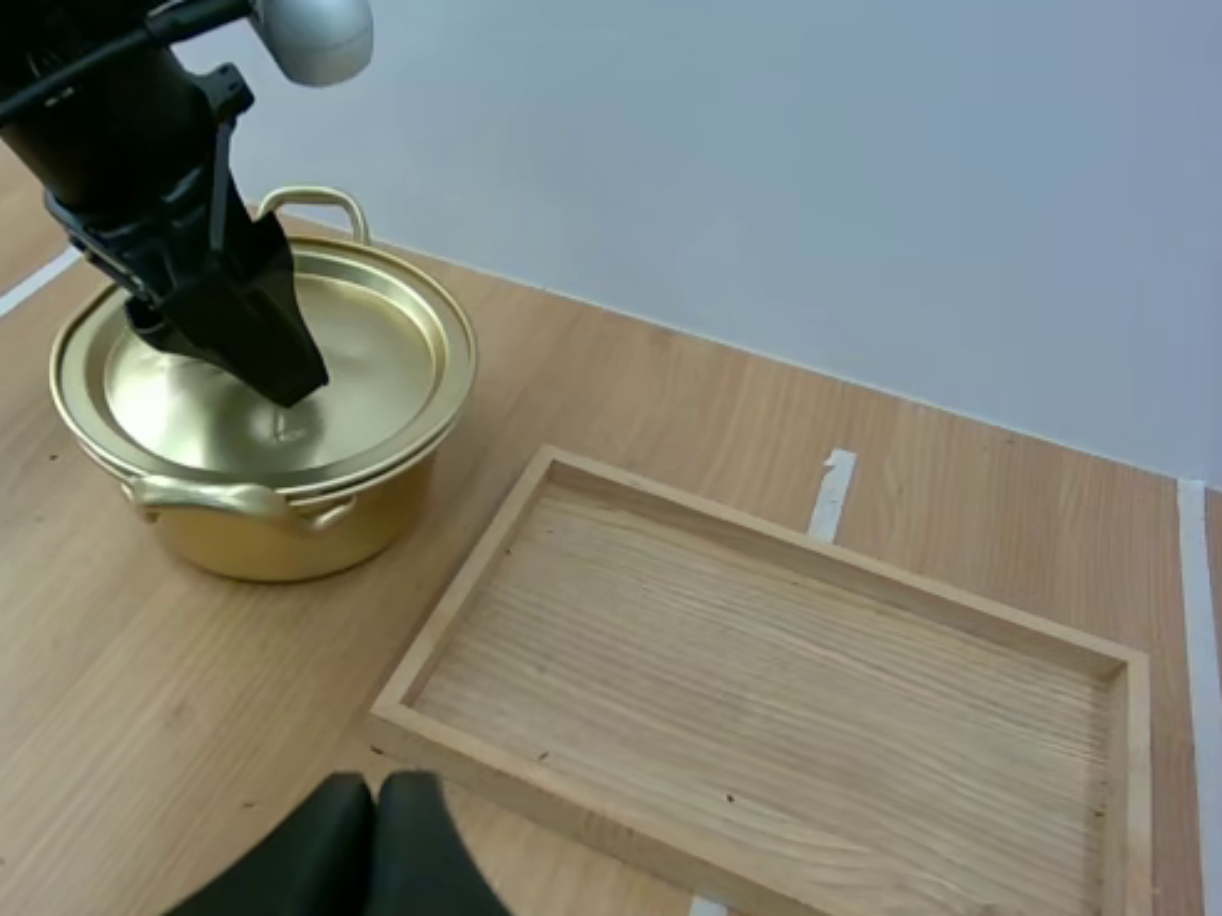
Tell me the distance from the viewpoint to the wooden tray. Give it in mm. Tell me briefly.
About 355 millimeters from the camera.

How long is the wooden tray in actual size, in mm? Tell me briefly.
261 millimeters or so.

